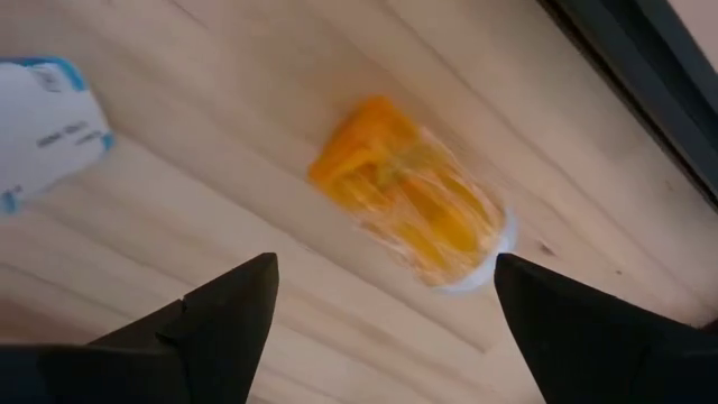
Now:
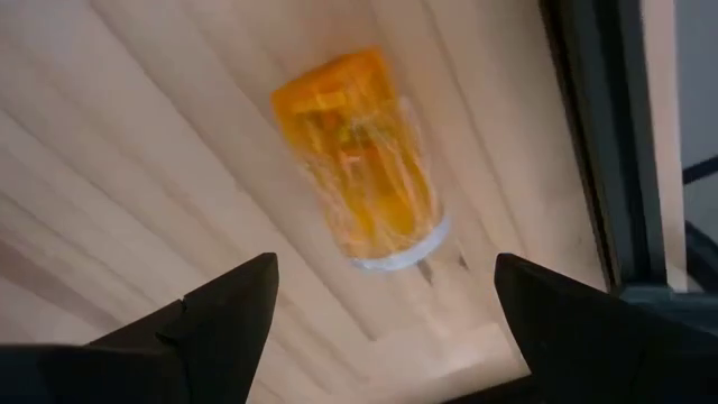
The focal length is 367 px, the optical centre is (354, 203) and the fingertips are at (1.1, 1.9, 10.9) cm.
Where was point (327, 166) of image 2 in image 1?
[375, 215]
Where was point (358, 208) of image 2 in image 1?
[418, 241]
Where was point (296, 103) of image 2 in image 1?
[334, 168]
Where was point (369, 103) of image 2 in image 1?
[394, 146]
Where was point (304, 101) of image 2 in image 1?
[337, 167]
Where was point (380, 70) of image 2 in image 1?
[394, 114]
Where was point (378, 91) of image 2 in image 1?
[400, 132]
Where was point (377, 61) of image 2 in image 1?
[387, 108]
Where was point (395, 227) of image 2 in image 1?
[458, 246]
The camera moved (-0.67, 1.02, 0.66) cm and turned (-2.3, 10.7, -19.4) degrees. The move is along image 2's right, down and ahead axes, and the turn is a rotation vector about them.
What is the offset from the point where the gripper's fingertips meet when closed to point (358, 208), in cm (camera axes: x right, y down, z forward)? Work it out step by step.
Match in image 1: (418, 241)
Lens distortion: small
Corrected for the turn = (418, 241) rotated by (2.3, -10.7, 19.4) degrees = (337, 233)
Disparity in y = 233 - 208 = 25 px
Pixels from centre = 233 - 203 = 30 px
Depth = (focal length × move down - pixels from centre × move ahead) / disparity = (367 × 1.02 - 30 × 0.66) / 25 = (374.34 - 19.8) / 25 = 354.54 / 25 = 14.2 cm
Right of the camera = (x - centre x) × depth / focal length = (358 - 354) × 14.2 / 367 = 0.2 cm
Down from the camera = (y - centre y) × depth / focal length = (208 - 203) × 14.2 / 367 = 0.2 cm
From the fingertips = (right, down, depth) - fingertips = (0.2, 0.2, 14.2) - (1.1, 1.9, 10.9) = (-0.9, -1.7, 3.3) cm
Would closing now pinch that exact spot? no
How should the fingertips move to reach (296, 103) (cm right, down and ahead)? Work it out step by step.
Match in image 1: (334, 168)
Lens distortion: small
Corrected for the turn = (334, 168) rotated by (2.3, -10.7, 19.4) degrees = (281, 136)
Disparity in y = 136 - 103 = 33 px
Pixels from centre = 136 - 203 = -67 px
Depth = (focal length × move down - pixels from centre × move ahead) / disparity = (367 × 1.02 - (-67) × 0.66) / 33 = (374.34 - (-44.22)) / 33 = 418.56 / 33 = 12.7 cm
Right of the camera = (x - centre x) × depth / focal length = (296 - 354) × 12.7 / 367 = -2.0 cm
Down from the camera = (y - centre y) × depth / focal length = (103 - 203) × 12.7 / 367 = -3.5 cm
From the fingertips = (right, down, depth) - fingertips = (-2.0, -3.5, 12.7) - (1.1, 1.9, 10.9) = (-3.1, -5.4, 1.8) cm
Would closing now pinch that exact spot? no
